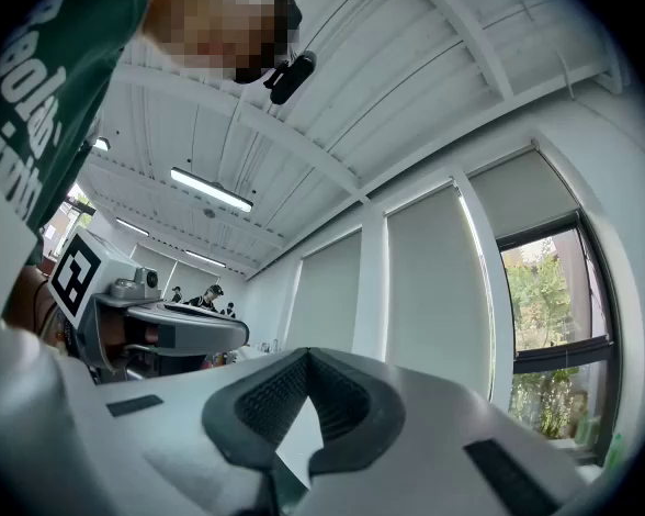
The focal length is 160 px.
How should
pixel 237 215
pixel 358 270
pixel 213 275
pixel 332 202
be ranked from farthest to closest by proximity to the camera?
pixel 213 275, pixel 237 215, pixel 332 202, pixel 358 270

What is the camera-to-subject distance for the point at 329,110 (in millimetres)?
1089

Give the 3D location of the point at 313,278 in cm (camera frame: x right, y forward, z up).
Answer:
(-13.4, 238.1, -29.5)

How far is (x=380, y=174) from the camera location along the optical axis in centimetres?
140.6

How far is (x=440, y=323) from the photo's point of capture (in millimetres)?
919

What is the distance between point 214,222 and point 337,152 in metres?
2.498

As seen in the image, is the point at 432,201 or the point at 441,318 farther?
the point at 432,201

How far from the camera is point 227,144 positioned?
1.237m

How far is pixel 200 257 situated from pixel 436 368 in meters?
4.614

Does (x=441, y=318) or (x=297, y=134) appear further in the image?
(x=297, y=134)

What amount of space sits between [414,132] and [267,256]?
11.352 ft

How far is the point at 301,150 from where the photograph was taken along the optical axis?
1286 millimetres

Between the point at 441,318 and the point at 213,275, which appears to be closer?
the point at 441,318

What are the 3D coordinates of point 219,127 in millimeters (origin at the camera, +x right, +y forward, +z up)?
(-1002, 1233, 1310)

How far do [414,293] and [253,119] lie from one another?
6.168 ft

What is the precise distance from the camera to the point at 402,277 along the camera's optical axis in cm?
130.1

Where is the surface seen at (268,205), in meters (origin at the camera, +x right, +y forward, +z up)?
(-0.780, 2.266, 0.759)

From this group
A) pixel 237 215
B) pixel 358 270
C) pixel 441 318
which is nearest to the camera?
pixel 441 318

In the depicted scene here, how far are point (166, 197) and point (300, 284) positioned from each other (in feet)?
9.256

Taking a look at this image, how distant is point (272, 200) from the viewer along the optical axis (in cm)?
216.6

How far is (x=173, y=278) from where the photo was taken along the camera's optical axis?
10.811ft

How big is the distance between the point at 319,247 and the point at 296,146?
143.7 cm

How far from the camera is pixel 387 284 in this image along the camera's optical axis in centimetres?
136.2
